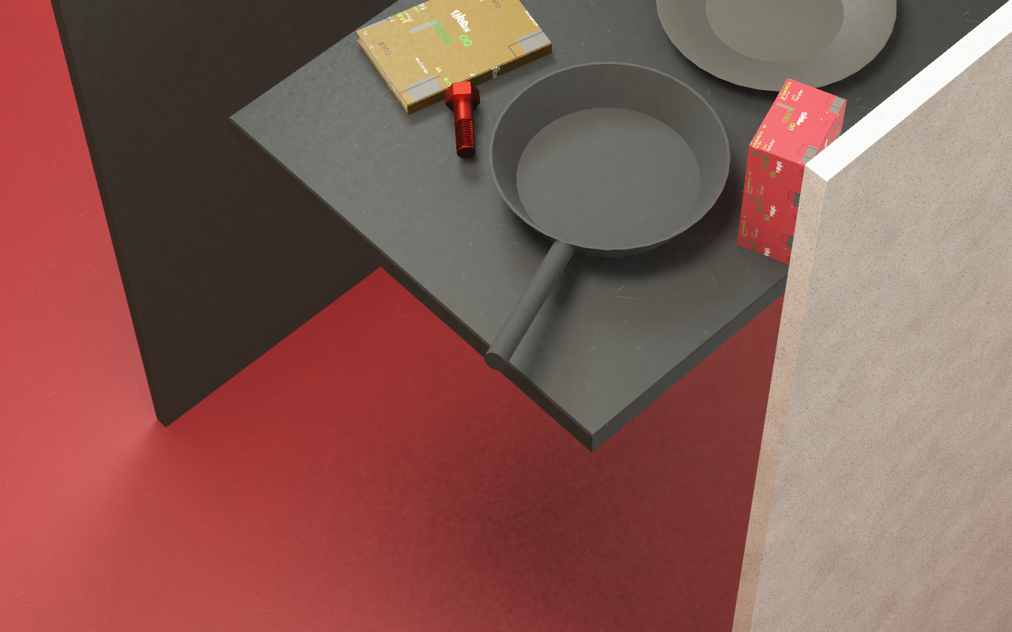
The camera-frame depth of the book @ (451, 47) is 7.9 ft.
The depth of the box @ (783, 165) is 7.0 ft.
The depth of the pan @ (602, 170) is 7.6 ft.
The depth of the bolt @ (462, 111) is 7.7 ft.
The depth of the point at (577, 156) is 7.6 ft.
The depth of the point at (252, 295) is 10.5 ft.
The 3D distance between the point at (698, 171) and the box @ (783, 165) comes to 0.6 ft.
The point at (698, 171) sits 7.6 ft from the camera.
